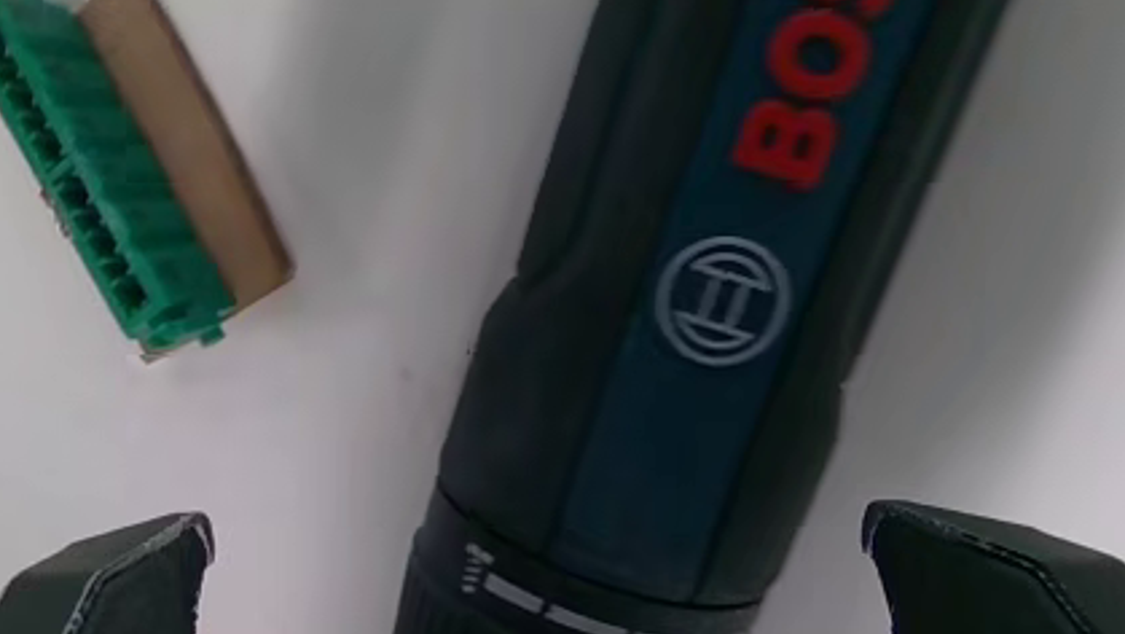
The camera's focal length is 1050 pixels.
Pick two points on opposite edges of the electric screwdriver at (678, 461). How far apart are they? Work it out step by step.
True size ≈ 3.8 cm
Opposite edges: (467, 377), (804, 512)
Apparent size = √((804 - 467)² + (512 - 377)²) = 363 px
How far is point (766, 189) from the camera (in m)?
0.095
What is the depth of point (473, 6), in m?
0.128
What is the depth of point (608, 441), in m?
0.105
